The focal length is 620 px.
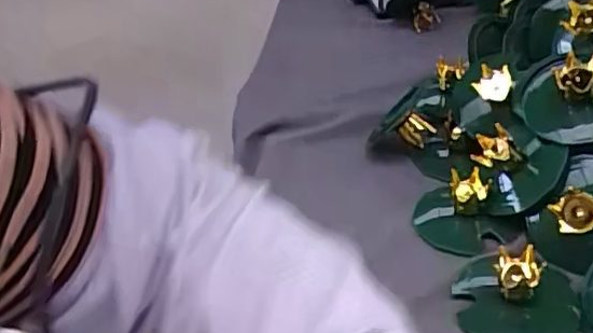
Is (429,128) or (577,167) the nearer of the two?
(577,167)

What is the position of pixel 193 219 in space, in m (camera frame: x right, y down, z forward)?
(-0.043, 0.022, 0.258)

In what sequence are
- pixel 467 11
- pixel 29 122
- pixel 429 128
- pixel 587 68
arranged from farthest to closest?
1. pixel 467 11
2. pixel 429 128
3. pixel 587 68
4. pixel 29 122

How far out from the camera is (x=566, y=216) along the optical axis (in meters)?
0.385

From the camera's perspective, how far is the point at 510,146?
0.424 metres

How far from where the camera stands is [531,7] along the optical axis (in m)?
0.577

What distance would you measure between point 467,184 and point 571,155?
0.074m

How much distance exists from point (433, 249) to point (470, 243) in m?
0.027

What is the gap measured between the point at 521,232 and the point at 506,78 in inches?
4.88

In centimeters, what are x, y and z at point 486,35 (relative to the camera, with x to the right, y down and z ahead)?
(18.0, -12.4, 57.7)

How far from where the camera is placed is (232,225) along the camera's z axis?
0.263m

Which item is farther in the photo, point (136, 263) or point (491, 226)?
point (491, 226)

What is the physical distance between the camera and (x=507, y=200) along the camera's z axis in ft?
1.430

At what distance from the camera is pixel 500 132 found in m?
0.427

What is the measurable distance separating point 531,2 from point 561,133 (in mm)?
190

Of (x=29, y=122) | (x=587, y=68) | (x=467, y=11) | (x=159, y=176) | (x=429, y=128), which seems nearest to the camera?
(x=29, y=122)

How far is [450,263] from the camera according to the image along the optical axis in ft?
1.367

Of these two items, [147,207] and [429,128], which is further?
[429,128]

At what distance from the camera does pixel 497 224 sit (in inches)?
17.15

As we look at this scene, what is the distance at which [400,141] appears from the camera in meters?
0.538

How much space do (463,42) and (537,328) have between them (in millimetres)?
517

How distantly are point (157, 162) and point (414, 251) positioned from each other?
0.753 feet

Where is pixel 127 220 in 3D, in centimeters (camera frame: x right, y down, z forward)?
(-6.7, 2.2, 25.0)
